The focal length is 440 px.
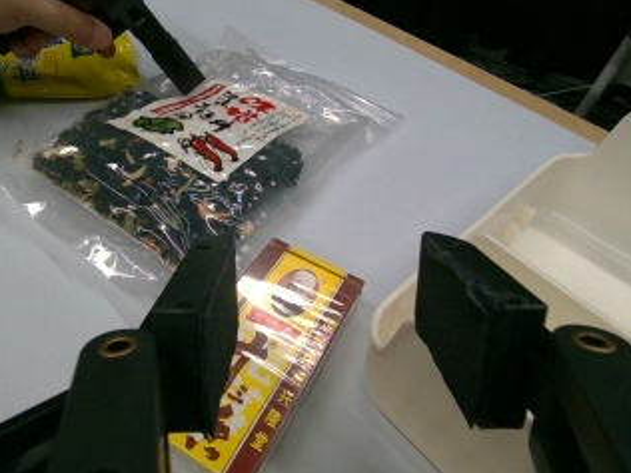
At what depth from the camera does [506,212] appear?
271 millimetres

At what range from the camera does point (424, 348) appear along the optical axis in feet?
0.50

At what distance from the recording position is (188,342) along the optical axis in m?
0.07

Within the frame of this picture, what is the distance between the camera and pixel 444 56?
0.53 metres

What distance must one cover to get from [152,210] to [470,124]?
0.30 m

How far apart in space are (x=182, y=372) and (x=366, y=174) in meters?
0.28

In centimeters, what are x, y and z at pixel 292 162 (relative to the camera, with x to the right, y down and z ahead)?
(-1.7, -5.3, 30.9)

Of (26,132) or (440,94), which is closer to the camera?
(26,132)

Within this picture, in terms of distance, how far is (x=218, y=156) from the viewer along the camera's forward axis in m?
0.29

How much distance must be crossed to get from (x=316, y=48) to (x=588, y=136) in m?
0.29

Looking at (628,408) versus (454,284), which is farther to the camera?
(454,284)

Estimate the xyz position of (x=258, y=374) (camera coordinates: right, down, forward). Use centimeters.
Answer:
(-2.6, 6.3, 19.7)

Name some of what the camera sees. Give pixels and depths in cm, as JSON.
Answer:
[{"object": "cream divided tray", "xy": [628, 176], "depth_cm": 28.8}, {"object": "box", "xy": [288, 334], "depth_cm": 21.3}]

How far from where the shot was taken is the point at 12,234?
255 mm

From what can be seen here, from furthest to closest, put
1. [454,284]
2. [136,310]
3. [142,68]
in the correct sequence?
[142,68] > [136,310] > [454,284]

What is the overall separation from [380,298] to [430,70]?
0.30m

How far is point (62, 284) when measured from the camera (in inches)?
9.38

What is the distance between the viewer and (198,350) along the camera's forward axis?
0.227ft
